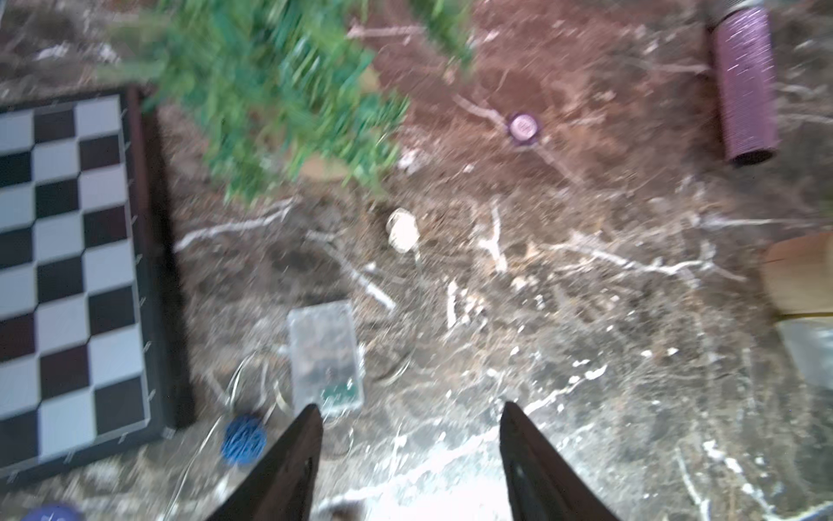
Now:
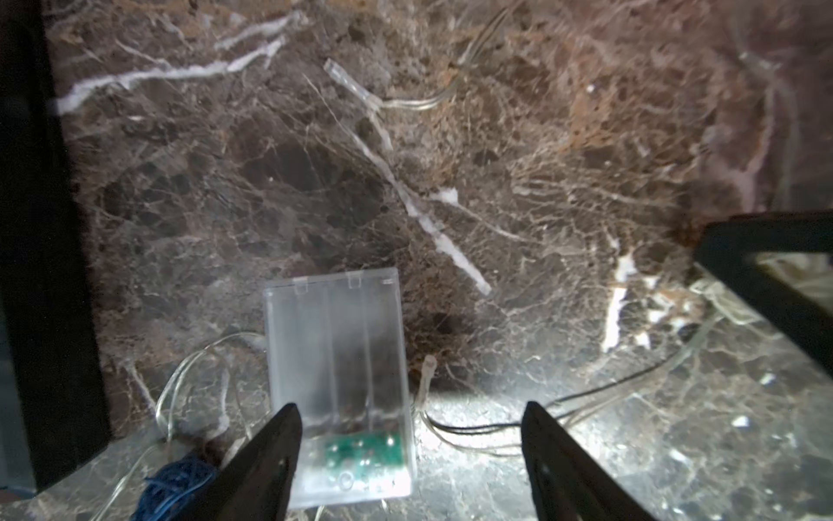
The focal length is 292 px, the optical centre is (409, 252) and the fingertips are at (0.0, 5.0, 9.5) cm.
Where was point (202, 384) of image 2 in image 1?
[250, 378]
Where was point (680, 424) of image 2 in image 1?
[489, 357]
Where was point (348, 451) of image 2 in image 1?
[329, 392]
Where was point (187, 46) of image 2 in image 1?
[244, 212]
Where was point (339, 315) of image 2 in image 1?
[323, 327]
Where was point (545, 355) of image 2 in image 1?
[423, 333]
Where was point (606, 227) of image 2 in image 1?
[442, 270]
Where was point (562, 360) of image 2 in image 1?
[431, 335]
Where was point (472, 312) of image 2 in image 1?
[387, 318]
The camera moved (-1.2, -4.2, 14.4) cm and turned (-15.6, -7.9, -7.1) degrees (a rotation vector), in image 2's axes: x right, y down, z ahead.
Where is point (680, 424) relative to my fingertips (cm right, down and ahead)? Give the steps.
In image 1: (489, 357)
Lens distortion: small
With the camera's turn undone = (489, 357) rotated by (15.6, 7.9, 7.1) degrees = (519, 287)
Disparity in x = 519 − 680 = -161 px
Pixels from centre = 519 − 409 = 110 px
Depth = (focal length × move right − pixels from centre × move ahead) / disparity = (292 × (-1.2) − 110 × 14.4) / (-161) = (-350.4 − 1584) / (-161) = -1934.4 / (-161) = 12.0 cm
Right of the camera ≈ 11.2 cm
Down from the camera ≈ 6.6 cm
From the fingertips = (right, down, depth) − fingertips = (11.2, 6.6, 12.0) − (0.0, 5.0, 9.5) = (11.2, 1.6, 2.5) cm
Between the fingers? no
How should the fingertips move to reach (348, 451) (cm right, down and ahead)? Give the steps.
In image 1: (329, 392)
Lens distortion: small
With the camera's turn undone = (329, 392) rotated by (15.6, 7.9, 7.1) degrees = (366, 294)
Disparity in y = 294 − 451 = -157 px
Pixels from centre = 294 − 252 = 42 px
Depth = (focal length × move down − pixels from centre × move ahead) / disparity = (292 × (-4.2) − 42 × 14.4) / (-157) = (-1226.4 − 604.8) / (-157) = -1831.2 / (-157) = 11.7 cm
Right of the camera ≈ -2.4 cm
Down from the camera ≈ 7.5 cm
From the fingertips = (right, down, depth) − fingertips = (-2.4, 7.5, 11.7) − (0.0, 5.0, 9.5) = (-2.4, 2.5, 2.2) cm
Between the fingers? no
